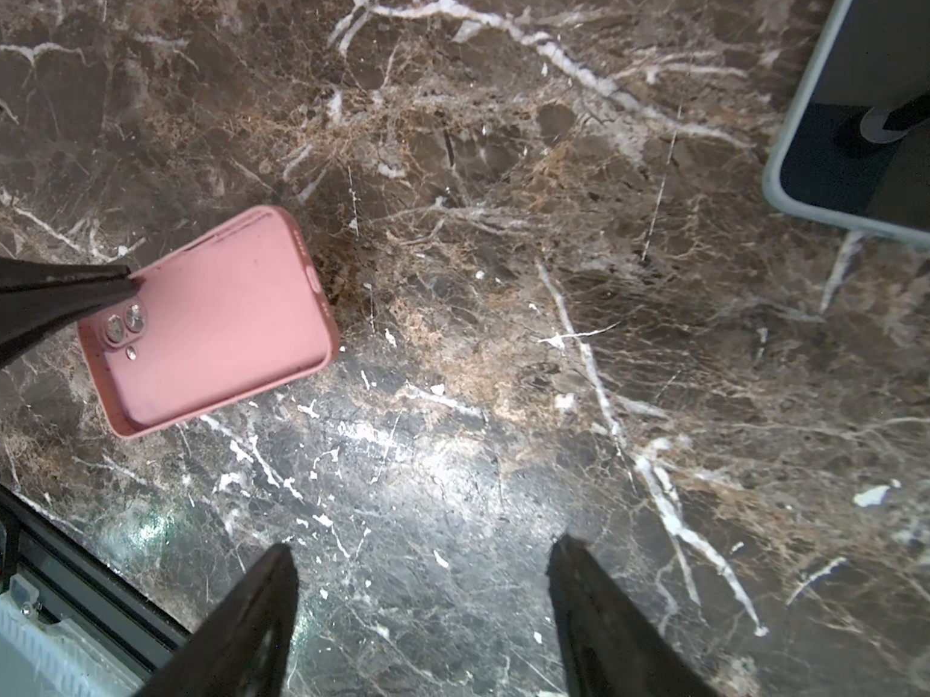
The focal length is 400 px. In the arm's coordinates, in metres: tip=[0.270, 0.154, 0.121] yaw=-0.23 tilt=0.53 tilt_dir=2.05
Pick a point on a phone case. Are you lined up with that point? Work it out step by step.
Phone case: pixel (222, 324)
Going straight down, the gripper lands at: (501, 427)
Error right in the picture ≈ -0.133 m
Error up in the picture ≈ 0.047 m
Picture right, in the arm's axes = (cos(yaw), sin(yaw)) = (cos(-0.23), sin(-0.23)) = (0.974, -0.228)
Picture up, in the arm's axes = (-sin(yaw), cos(yaw)) = (0.228, 0.974)
Move = error right × picture right + error up × picture up = -0.133 × (0.974, -0.228) + 0.047 × (0.228, 0.974) = (-0.119, 0.076) m
New position = tip + move = (0.270, 0.154) + (-0.119, 0.076) = (0.151, 0.230) m
Distance to move = √((-0.119)² + 0.076²) = 0.141 m
Lined up (within 0.02 m)? 0.141 ≥ 0.02, so no
